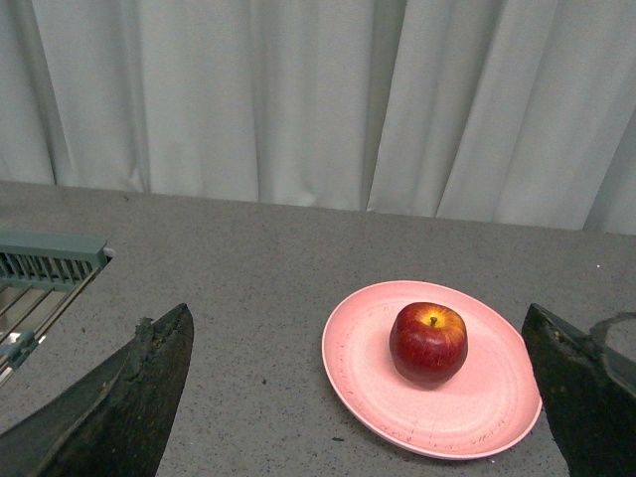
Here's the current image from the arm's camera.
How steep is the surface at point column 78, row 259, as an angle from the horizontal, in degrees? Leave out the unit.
89
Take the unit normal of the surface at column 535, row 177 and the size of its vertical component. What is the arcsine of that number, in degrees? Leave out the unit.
3
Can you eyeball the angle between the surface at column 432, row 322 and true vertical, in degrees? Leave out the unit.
84
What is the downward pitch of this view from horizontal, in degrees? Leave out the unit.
32
